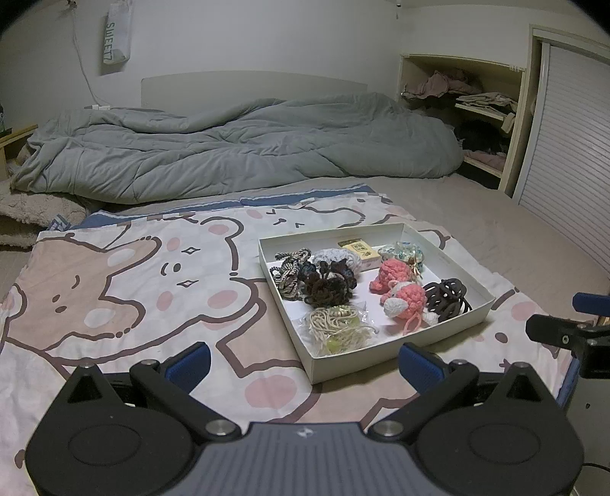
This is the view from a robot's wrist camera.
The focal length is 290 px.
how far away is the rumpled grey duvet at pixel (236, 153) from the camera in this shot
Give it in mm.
About 823mm.
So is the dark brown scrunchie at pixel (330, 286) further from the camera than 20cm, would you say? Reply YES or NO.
YES.
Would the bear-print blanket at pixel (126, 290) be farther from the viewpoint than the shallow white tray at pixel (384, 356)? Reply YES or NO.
YES.
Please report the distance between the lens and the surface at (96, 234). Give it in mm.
About 516mm.
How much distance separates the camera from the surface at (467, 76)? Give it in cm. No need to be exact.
About 114cm.
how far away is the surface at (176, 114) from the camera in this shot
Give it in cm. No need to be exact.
About 102cm.
